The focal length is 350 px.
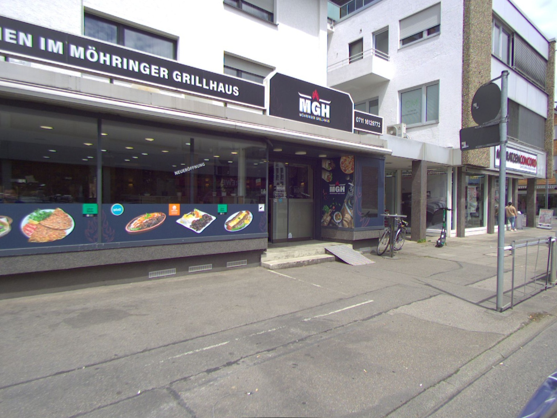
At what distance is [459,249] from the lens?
34.9 ft

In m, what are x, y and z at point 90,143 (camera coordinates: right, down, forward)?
(-4.36, -1.47, 8.07)

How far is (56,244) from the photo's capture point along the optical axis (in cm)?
510

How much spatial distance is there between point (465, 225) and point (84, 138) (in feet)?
46.2

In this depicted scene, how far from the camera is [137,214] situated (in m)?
5.78

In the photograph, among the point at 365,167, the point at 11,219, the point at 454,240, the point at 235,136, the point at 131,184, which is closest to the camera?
the point at 11,219

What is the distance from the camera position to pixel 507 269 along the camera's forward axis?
7.71 meters

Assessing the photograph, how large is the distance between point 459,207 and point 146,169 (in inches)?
529

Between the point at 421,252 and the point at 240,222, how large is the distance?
18.9ft

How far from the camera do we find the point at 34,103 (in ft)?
15.9

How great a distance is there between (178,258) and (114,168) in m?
9.92

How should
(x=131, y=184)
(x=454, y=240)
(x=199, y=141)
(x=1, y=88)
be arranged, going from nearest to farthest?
(x=1, y=88) → (x=199, y=141) → (x=454, y=240) → (x=131, y=184)

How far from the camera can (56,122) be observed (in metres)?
5.91

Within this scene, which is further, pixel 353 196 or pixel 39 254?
pixel 353 196

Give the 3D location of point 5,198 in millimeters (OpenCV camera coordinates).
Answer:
(-4552, -166, 5816)

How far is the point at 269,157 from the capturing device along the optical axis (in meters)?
7.39

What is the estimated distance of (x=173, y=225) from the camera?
20.2 feet

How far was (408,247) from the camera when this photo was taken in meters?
10.6

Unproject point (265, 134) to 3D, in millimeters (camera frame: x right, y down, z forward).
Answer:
(-280, -1519, 7373)

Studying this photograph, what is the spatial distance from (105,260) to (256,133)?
3.67 metres

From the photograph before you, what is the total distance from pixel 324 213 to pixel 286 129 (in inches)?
127

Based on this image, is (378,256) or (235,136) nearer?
(235,136)

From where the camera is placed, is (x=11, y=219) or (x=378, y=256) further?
(x=378, y=256)
